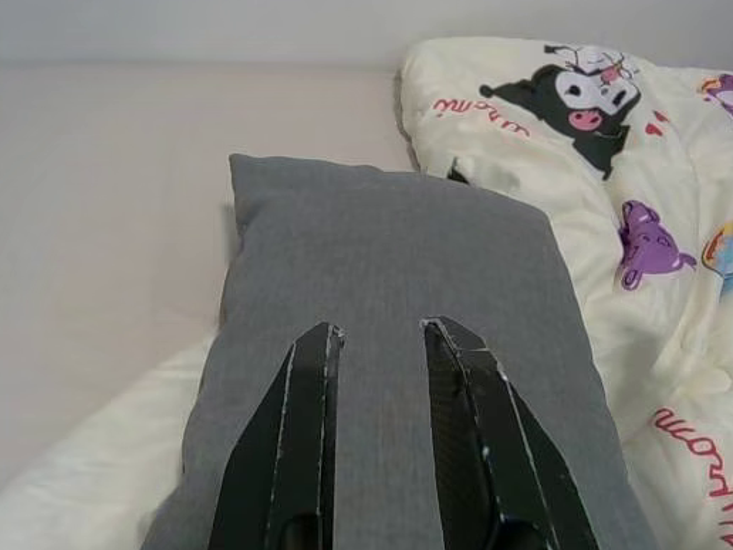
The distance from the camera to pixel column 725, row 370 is 51.3 centimetres.
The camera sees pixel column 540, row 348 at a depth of 33.4 centimetres.
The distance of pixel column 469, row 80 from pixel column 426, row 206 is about 41.8 centimetres.
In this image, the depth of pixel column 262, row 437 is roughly 7.7 centimetres.
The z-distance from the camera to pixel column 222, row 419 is 29.4 centimetres.
